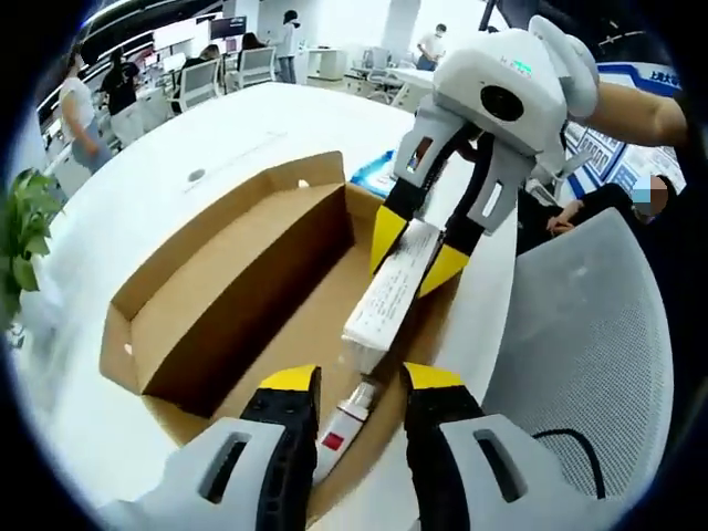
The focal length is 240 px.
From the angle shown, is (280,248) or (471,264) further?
(471,264)

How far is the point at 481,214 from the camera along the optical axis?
135mm

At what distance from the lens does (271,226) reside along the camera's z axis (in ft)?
0.717

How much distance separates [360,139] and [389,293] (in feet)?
1.566

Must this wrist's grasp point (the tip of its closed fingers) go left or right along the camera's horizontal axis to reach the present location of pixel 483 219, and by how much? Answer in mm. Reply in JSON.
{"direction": "right", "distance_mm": 81}

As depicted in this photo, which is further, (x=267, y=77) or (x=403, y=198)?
(x=267, y=77)

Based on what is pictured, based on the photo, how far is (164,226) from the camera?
0.281m

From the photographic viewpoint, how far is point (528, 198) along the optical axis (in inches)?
34.86

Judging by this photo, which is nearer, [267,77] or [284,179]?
[284,179]

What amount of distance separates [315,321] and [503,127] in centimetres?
23.9

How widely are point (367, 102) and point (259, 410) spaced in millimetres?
916

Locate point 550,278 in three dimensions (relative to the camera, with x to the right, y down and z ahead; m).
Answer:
(0.296, 0.023, 0.280)

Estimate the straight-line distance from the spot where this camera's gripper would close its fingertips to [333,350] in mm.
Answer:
115

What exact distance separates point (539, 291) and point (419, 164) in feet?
0.996

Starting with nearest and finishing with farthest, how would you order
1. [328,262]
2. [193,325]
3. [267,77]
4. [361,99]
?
1. [193,325]
2. [328,262]
3. [361,99]
4. [267,77]

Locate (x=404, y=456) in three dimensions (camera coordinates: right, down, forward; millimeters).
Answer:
(42, 195, 174)

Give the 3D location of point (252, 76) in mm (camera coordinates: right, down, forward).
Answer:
(-1361, -2317, 1971)

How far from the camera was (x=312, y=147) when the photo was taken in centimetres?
45.3

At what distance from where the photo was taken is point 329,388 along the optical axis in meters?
0.204

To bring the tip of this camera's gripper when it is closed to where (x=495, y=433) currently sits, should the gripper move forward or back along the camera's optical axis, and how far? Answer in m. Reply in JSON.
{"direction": "back", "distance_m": 0.077}

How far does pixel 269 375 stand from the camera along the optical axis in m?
0.201

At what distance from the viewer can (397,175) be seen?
0.144 metres

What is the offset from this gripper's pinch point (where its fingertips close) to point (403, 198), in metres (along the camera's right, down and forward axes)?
(0.029, -0.093, 0.022)

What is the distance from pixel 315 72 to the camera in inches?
134.18

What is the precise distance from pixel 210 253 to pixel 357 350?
215 millimetres

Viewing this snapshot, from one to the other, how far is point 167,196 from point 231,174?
0.466ft

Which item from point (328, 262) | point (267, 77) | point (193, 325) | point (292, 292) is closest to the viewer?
point (193, 325)
